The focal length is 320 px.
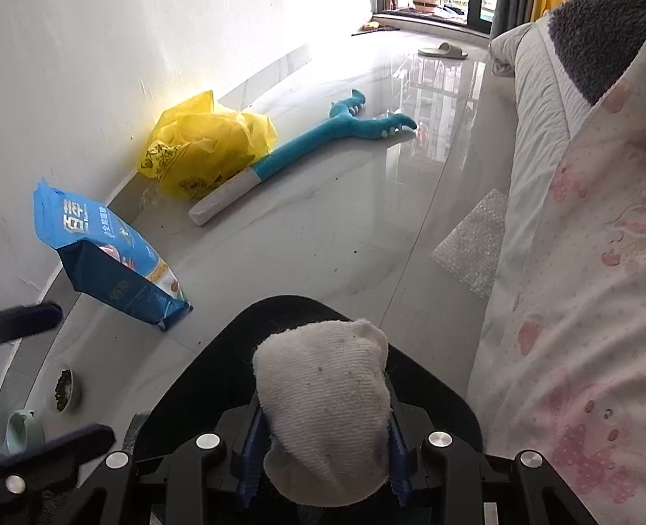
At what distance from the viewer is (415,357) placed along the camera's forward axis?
1.578 ft

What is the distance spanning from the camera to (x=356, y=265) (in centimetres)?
59.3

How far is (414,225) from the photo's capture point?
0.633 m

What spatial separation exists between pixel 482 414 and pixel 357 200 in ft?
1.824

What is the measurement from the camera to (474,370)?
28.1 centimetres

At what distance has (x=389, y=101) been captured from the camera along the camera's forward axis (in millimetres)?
929

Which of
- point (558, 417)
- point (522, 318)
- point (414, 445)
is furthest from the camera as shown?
point (522, 318)

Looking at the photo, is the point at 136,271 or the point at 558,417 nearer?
the point at 558,417

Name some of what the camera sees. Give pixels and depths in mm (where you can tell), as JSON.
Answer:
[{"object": "bin", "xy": [447, 409], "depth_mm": 189}, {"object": "bubble-wrap sheet", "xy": [477, 241], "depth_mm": 593}, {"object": "yellow plastic bag", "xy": [201, 154], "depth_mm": 652}, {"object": "bed", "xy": [630, 261]}, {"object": "teal plush toy", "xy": [328, 130], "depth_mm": 788}, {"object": "dirty white sock", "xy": [324, 404], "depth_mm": 82}]

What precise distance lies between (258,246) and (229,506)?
60.3 cm

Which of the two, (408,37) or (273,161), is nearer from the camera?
(273,161)

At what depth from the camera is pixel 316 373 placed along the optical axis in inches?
3.48

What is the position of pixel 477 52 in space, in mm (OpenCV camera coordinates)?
(823, -1178, 1276)

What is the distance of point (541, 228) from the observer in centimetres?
20.1

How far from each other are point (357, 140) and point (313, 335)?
0.806m

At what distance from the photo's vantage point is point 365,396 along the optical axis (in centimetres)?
8.3

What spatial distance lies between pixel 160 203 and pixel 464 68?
52.83 inches

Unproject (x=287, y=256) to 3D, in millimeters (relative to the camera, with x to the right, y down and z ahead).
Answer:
(-70, -13, 622)
